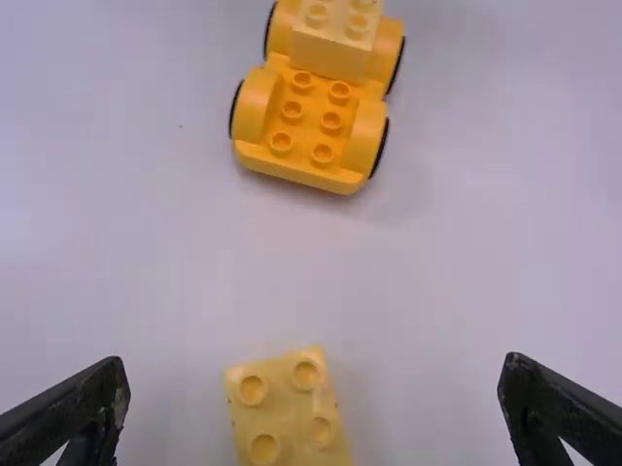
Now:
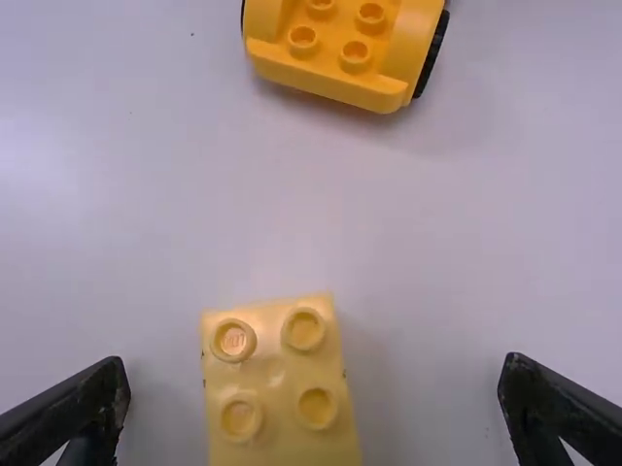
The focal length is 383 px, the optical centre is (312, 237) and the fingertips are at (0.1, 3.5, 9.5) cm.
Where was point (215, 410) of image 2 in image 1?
[244, 444]
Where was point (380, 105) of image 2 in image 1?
[342, 189]
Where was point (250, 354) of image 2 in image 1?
[266, 398]
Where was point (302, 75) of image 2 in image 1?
[281, 168]
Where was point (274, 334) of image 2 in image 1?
[283, 382]
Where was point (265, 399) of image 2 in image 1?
[281, 431]
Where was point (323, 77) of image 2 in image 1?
[298, 171]
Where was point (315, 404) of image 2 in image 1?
[317, 429]
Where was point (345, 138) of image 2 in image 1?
[314, 212]
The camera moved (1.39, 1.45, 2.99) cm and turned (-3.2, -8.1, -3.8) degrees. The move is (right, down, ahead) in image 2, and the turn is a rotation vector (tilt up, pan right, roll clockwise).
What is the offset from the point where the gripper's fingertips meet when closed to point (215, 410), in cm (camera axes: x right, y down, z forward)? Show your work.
Match in image 1: (244, 444)
Lens distortion: small
Corrected for the turn = (244, 444) rotated by (3.2, 8.1, 3.8) degrees = (288, 411)
Parallax in x = 288 - 215 = 73 px
Pixels from centre = 288 - 312 = -24 px
Depth = (focal length × move right - pixels from centre × move ahead) / parallax = (383 × 1.39 - (-24) × 2.99) / 73 = (532.37 - (-71.76)) / 73 = 604.13 / 73 = 8.3 cm
Right of the camera = (x - centre x) × depth / focal length = (215 - 312) × 8.3 / 383 = -2.1 cm
Down from the camera = (y - centre y) × depth / focal length = (410 - 237) × 8.3 / 383 = 3.7 cm
Offset = (right, down, depth) - fingertips = (-2.1, 3.7, 8.3) - (0.1, 3.5, 9.5) = (-2.2, 0.2, -1.2) cm
Between the fingers? maybe
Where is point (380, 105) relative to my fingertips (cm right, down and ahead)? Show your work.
Match in image 1: (342, 189)
Lens distortion: small
Corrected for the turn = (342, 189) rotated by (3.2, 8.1, 3.8) degrees = (402, 170)
Parallax in y = 170 - 105 = 65 px
Pixels from centre = 170 - 237 = -67 px
Depth = (focal length × move down - pixels from centre × move ahead) / parallax = (383 × 1.45 - (-67) × 2.99) / 65 = (555.35 - (-200.33)) / 65 = 755.68 / 65 = 11.6 cm
Right of the camera = (x - centre x) × depth / focal length = (380 - 312) × 11.6 / 383 = 2.1 cm
Down from the camera = (y - centre y) × depth / focal length = (105 - 237) × 11.6 / 383 = -4.0 cm
Offset = (right, down, depth) - fingertips = (2.1, -4.0, 11.6) - (0.1, 3.5, 9.5) = (2.0, -7.5, 2.1) cm
Between the fingers? no
